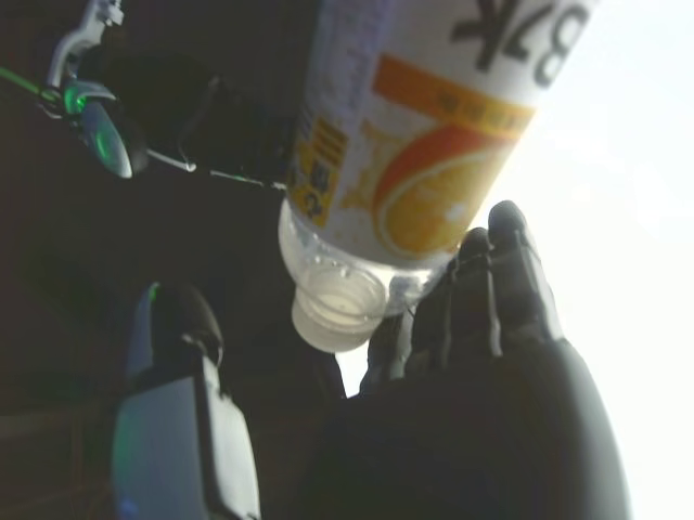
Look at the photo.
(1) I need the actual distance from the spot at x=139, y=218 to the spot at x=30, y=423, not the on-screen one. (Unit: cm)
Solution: 231.2
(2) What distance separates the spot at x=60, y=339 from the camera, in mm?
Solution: 622
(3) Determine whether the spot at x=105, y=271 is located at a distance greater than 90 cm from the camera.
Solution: No
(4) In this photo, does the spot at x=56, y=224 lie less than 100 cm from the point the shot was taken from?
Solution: Yes
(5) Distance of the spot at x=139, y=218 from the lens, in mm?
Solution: 512
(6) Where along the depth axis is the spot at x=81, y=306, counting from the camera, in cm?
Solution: 58.9
